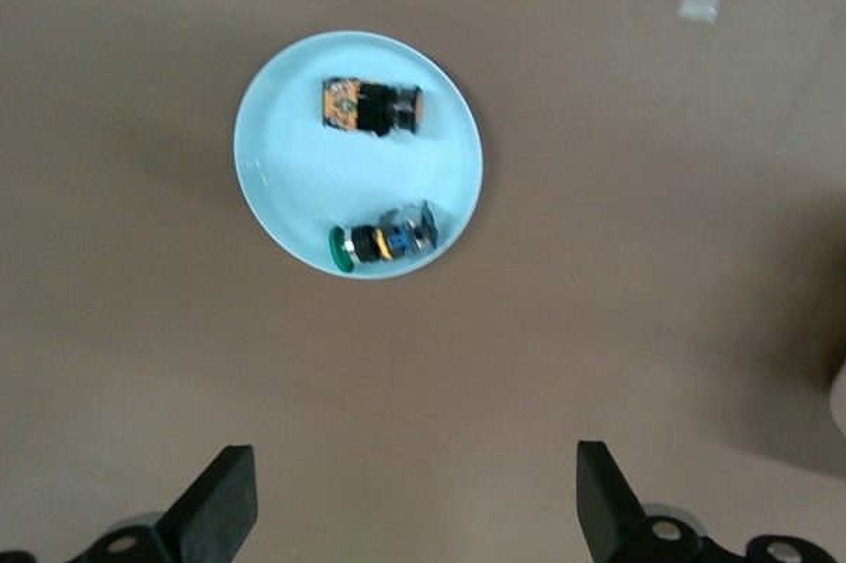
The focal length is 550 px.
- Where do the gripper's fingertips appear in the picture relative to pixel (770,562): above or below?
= Above
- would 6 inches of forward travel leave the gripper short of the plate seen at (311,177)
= Yep
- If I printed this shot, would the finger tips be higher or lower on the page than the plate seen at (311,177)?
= Lower
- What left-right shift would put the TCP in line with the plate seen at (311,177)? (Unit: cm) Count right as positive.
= -10.2
